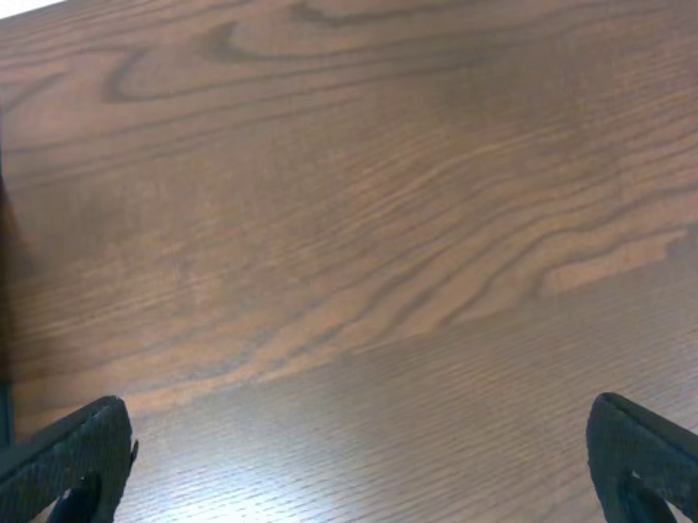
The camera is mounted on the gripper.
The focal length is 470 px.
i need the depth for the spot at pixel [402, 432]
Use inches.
roughly 13.4 inches
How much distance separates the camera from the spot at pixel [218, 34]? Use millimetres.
roughly 384 millimetres
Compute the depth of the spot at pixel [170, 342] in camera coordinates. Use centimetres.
roughly 35.4 centimetres
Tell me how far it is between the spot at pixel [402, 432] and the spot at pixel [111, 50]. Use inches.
roughly 15.0 inches
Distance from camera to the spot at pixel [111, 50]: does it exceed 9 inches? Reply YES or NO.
YES
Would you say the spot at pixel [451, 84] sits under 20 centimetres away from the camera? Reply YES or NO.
NO
